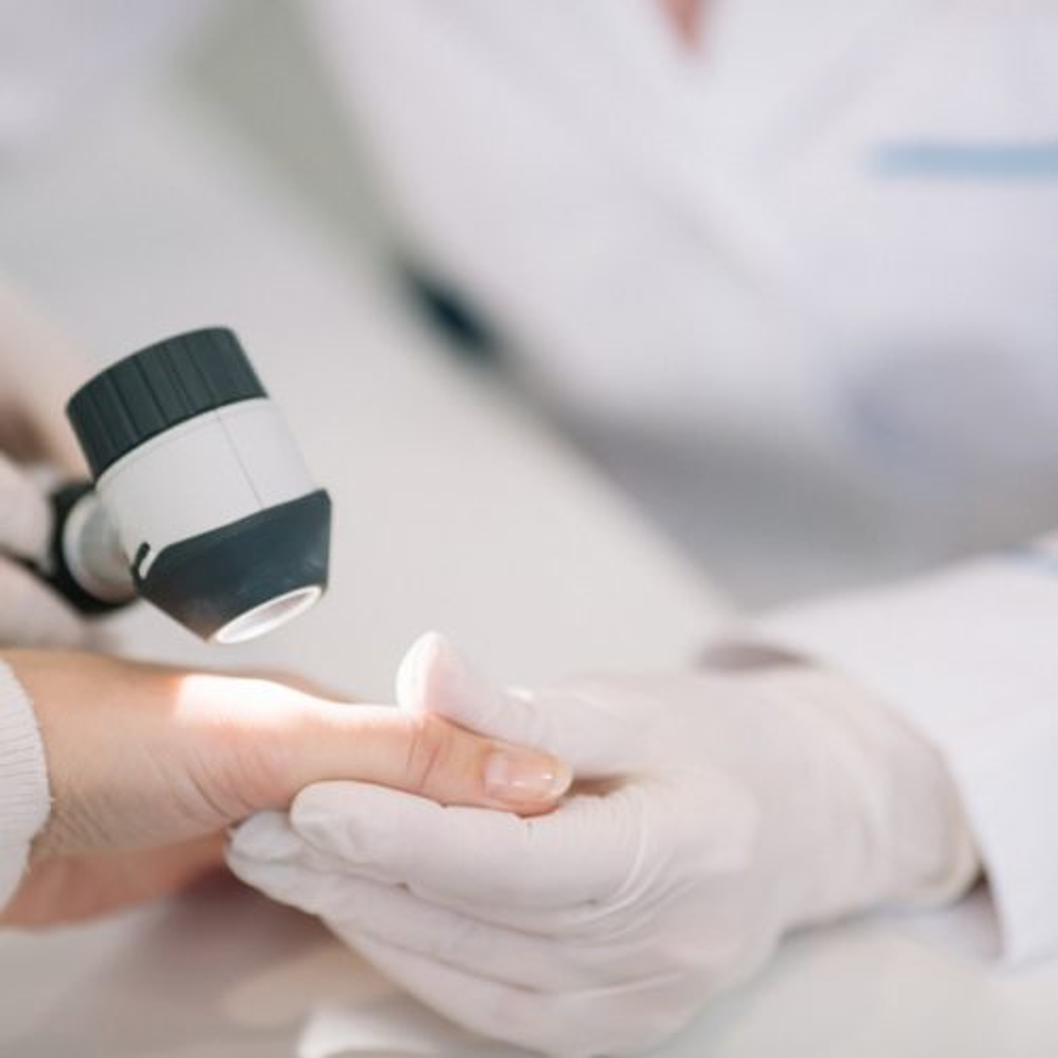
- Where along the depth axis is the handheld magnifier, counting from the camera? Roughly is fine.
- The depth is 456mm.
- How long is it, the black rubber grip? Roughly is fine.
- About 36mm.
